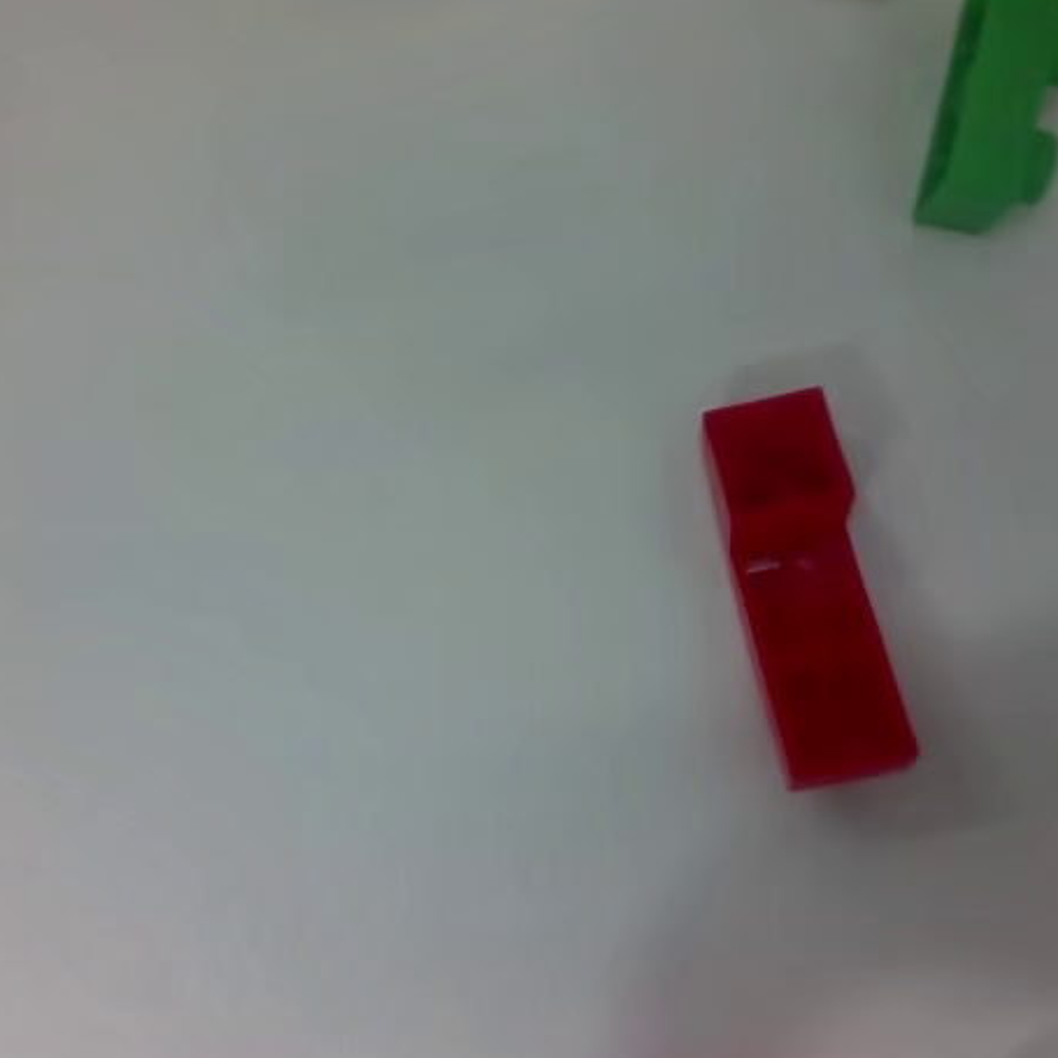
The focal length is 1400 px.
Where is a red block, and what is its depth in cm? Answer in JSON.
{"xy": [782, 480], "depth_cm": 17.9}
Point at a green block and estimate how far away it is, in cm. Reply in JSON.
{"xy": [1019, 40], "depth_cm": 17.5}
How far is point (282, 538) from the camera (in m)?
0.194
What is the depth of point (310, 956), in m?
0.190
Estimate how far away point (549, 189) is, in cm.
19.4
